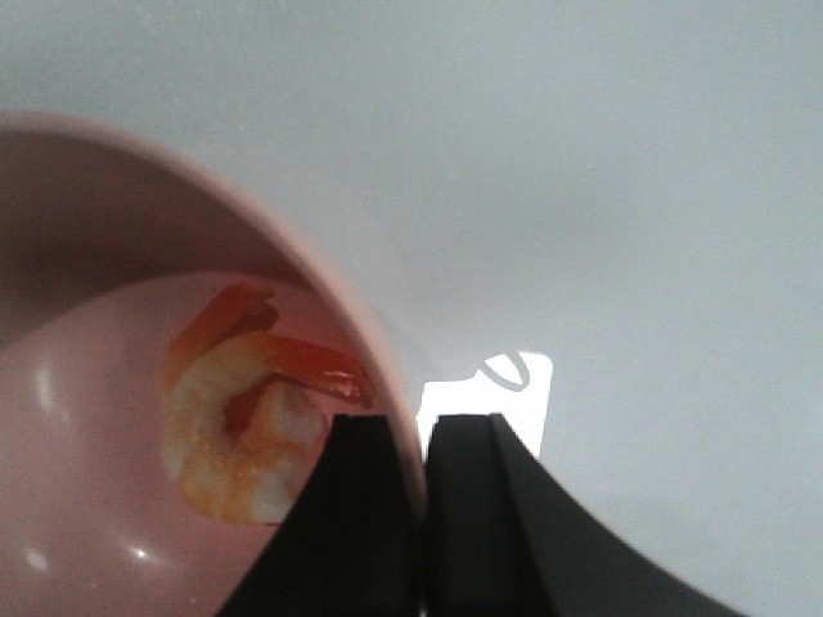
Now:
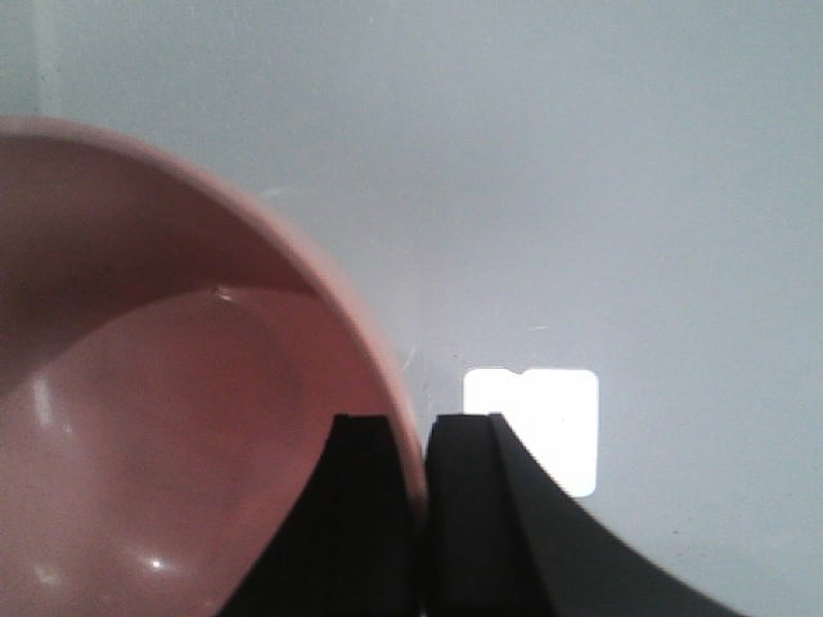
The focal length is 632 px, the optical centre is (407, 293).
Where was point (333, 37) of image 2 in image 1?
out of view
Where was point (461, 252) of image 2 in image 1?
[398, 262]
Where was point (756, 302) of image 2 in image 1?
[759, 358]
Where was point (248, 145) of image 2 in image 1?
[122, 90]
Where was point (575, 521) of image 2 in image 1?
on the gripper
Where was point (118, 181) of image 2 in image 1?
moved
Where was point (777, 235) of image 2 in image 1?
[794, 278]
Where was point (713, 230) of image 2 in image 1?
[717, 264]
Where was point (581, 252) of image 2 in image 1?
[552, 276]
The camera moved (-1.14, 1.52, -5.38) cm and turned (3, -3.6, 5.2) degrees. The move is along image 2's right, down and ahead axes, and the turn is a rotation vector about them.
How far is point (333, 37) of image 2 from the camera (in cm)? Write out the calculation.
Same point in image 1: out of view, so can't triangulate
Depth by eye ≈ 22.5 cm
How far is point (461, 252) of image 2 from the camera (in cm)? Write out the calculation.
Same point in image 1: (398, 262)
Lens distortion: small
With the camera's turn undone = (398, 262) rotated by (-3, 3.6, -5.2) degrees = (436, 294)
Shift in y = 294 - 252 = 42 px
Pixels from centre = 294 - 293 = 1 px
Depth = (focal length × move down - pixels from centre × move ahead) / shift = (632 × 1.52 - 1 × (-5.38)) / 42 = (960.64 - (-5.38)) / 42 = 966.02 / 42 = 23.0 cm
